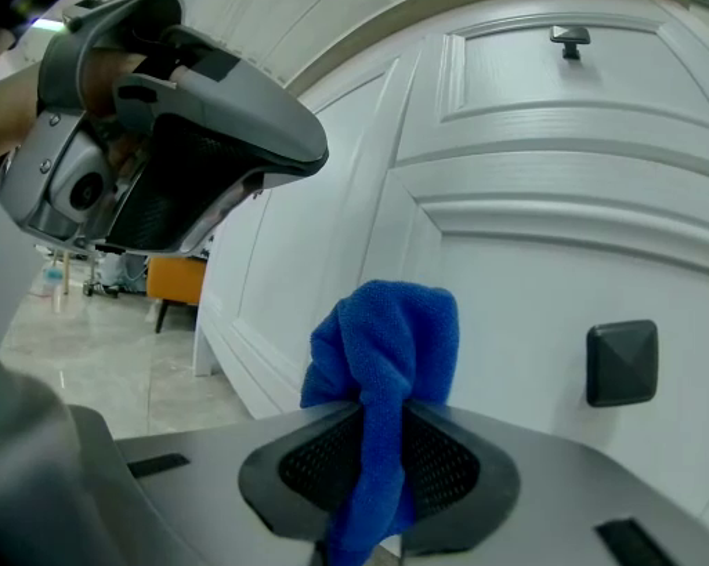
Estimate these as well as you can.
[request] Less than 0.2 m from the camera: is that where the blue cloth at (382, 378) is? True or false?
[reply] true
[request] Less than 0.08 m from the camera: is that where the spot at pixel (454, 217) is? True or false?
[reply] false
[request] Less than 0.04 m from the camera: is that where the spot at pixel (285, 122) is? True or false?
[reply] false
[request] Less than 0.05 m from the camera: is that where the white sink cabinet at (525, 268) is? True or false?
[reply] false
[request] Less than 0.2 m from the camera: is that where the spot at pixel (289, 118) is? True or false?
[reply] true
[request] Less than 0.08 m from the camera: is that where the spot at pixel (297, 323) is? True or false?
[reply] false
